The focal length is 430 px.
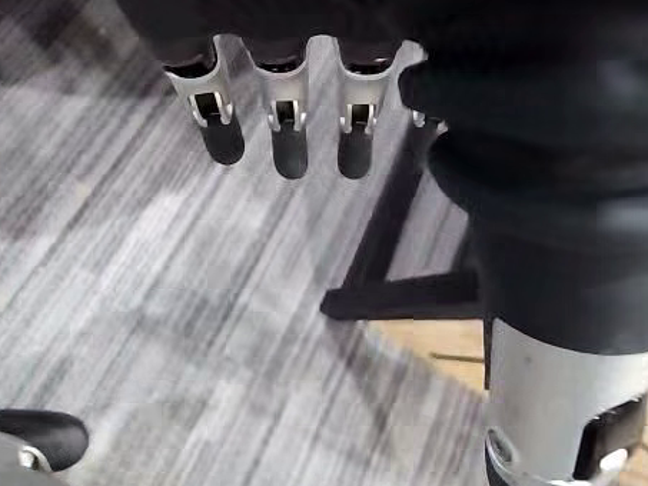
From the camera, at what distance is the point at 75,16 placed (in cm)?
61.2

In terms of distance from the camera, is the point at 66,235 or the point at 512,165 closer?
the point at 512,165

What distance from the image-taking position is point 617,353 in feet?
0.245

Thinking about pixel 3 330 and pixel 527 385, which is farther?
pixel 3 330

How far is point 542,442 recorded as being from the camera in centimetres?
9.4

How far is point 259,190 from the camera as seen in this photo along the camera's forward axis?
0.668 metres

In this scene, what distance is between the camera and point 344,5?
7.7 cm

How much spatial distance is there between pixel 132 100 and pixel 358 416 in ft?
1.855

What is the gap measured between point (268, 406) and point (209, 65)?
553 millimetres

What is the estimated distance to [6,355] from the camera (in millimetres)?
493

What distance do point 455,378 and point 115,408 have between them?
54.7 centimetres

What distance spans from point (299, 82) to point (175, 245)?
19.23 inches

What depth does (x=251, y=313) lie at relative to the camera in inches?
24.44

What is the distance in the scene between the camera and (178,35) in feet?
0.326

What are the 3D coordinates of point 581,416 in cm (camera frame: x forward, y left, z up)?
(8.6, -5.4, -3.6)

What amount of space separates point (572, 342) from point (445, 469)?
0.757 meters

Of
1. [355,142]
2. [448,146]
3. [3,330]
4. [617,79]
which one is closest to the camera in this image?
[617,79]

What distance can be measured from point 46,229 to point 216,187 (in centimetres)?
21.8

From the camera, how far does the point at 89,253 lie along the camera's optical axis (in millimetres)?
551

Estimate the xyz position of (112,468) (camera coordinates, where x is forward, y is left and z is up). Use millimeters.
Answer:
(508, 255, -272)

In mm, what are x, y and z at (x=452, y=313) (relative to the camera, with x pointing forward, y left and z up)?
(445, -135, -75)

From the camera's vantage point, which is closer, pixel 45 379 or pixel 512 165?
pixel 512 165

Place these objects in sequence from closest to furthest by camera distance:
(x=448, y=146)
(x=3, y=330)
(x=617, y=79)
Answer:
(x=617, y=79) → (x=448, y=146) → (x=3, y=330)
